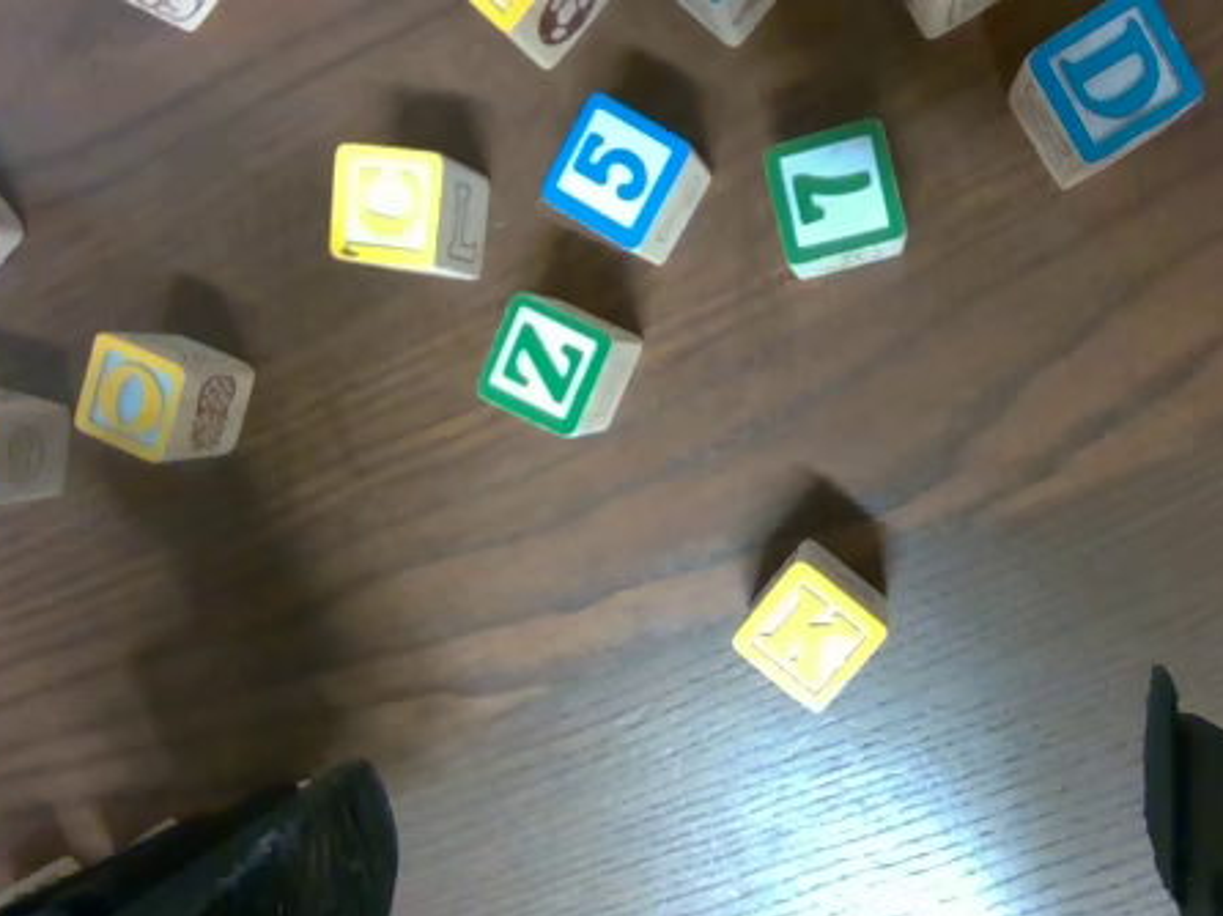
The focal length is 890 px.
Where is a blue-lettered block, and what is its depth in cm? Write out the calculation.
Location: (629, 179)
Endpoints: (566, 145), (693, 216)
Span in pixels = sqrt((693 - 566)^2 + (216 - 145)^2) = 145 px
Real span ≈ 3.8 cm
Distance = focal length * real span / span in pixels = 890 * 3.8 / 145 = 23.3 cm
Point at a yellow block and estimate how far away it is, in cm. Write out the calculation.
Location: (385, 223)
Endpoints: (382, 263), (391, 148)
Span in pixels = sqrt((391 - 382)^2 + (263 - 148)^2) = 115 px
Real span ≈ 2.9 cm
Distance = focal length * real span / span in pixels = 890 * 2.9 / 115 = 22.4 cm
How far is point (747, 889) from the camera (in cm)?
27.6
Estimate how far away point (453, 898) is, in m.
0.29
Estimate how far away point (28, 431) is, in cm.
27.3
